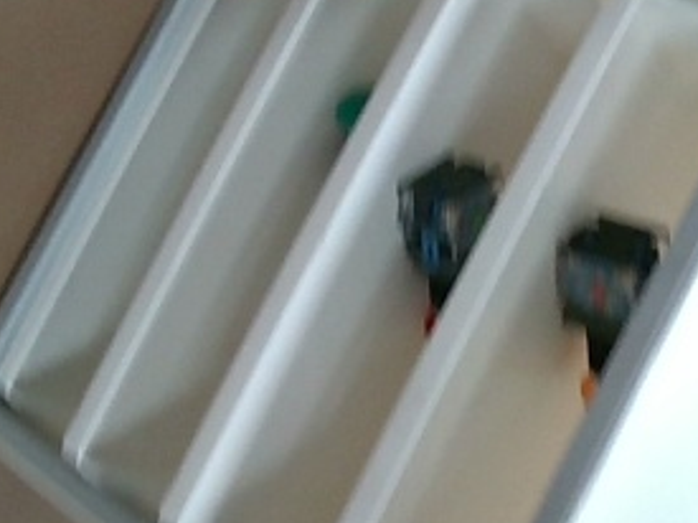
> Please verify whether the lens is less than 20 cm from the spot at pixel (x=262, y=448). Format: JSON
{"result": false}
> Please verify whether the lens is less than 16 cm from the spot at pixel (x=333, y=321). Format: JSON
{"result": false}
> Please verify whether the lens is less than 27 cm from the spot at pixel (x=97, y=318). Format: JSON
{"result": false}
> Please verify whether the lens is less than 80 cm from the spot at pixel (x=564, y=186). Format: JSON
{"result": true}
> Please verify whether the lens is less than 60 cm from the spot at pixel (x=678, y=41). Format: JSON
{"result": true}
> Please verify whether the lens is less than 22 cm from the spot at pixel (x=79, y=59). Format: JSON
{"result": false}
